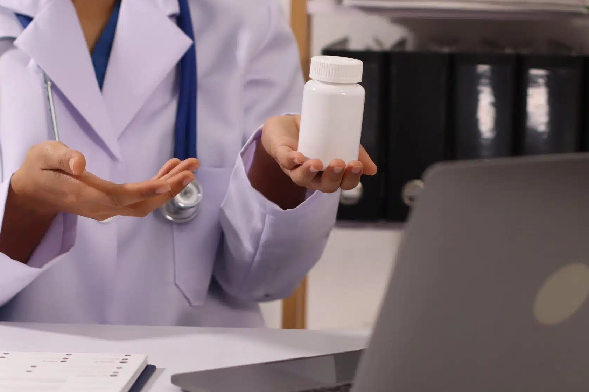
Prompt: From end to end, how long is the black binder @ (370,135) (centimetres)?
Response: 26.2 cm

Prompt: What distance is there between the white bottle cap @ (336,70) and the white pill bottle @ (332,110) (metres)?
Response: 0.046 m

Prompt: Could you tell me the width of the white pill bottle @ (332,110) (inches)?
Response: 2.4 in

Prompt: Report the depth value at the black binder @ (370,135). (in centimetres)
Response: 177.6 cm

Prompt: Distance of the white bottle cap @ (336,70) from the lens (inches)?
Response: 45.3 in

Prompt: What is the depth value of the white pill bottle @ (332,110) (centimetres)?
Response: 117.2 cm

